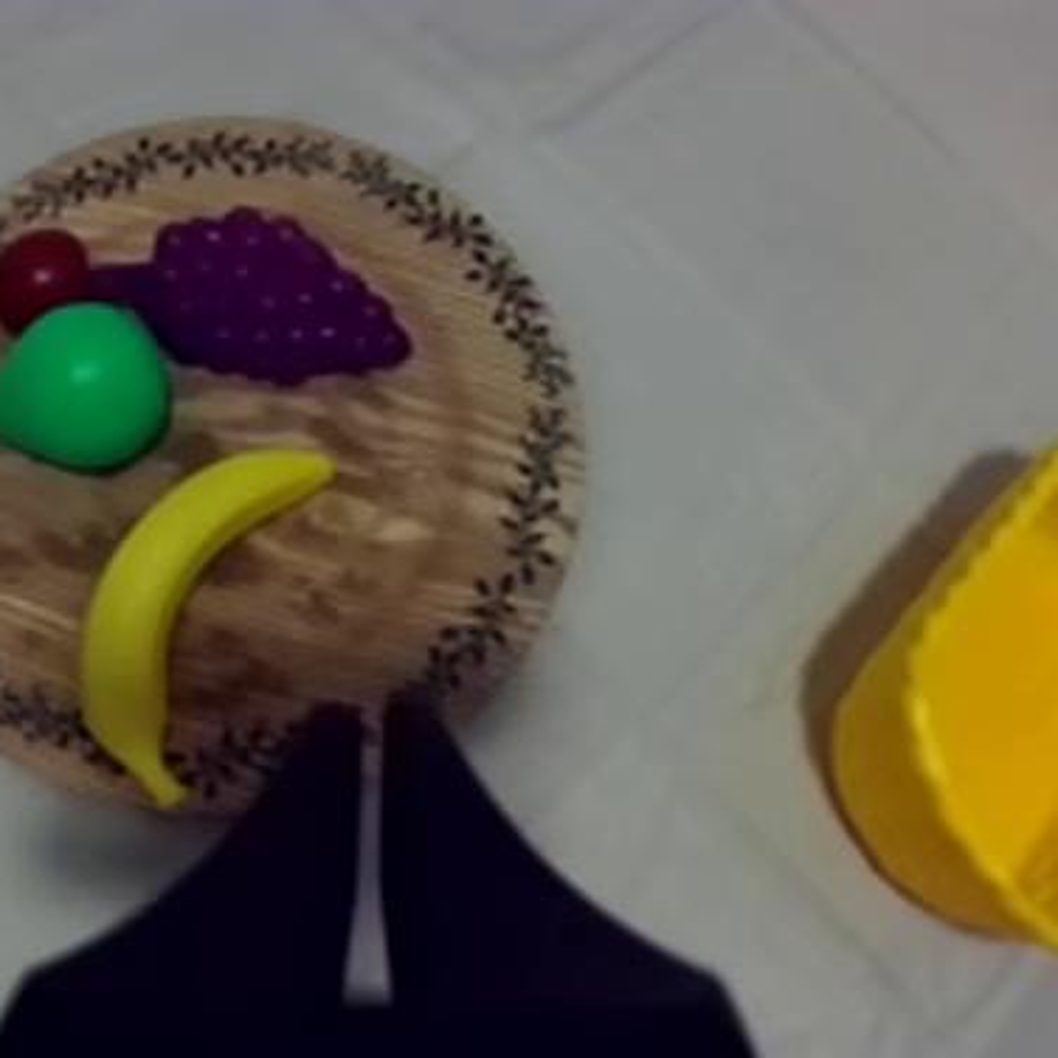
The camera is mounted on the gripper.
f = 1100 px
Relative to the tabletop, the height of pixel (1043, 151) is 4 cm.
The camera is 43 cm above the tabletop.
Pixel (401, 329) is 2 cm above the tabletop.
